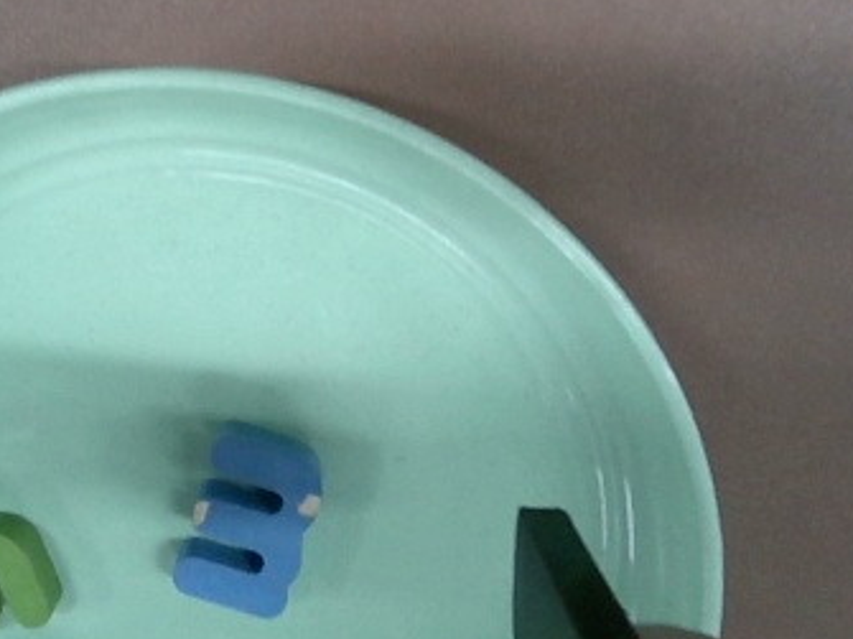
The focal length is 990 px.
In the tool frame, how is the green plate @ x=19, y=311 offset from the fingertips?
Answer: left 44mm, up 34mm, forward 38mm
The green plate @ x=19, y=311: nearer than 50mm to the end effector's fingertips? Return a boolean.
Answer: false
